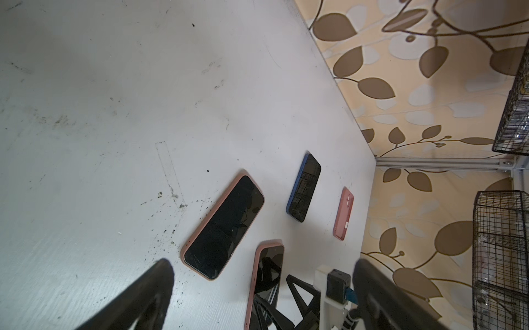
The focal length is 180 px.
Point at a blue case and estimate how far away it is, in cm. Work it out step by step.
Position in the image: (304, 188)
Opposite edges: (293, 218), (314, 157)
Apparent size = √((314 − 293)² + (218 − 157)²) = 65 px
Real size ≈ 14.7 cm
Distance = focal length × real size ÷ apparent size = 180 × 14.7 ÷ 65 = 40.7 cm
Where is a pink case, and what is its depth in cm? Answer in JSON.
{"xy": [207, 225], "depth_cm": 26.6}
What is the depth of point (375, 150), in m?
0.843
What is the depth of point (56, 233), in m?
0.170
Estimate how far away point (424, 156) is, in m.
0.760
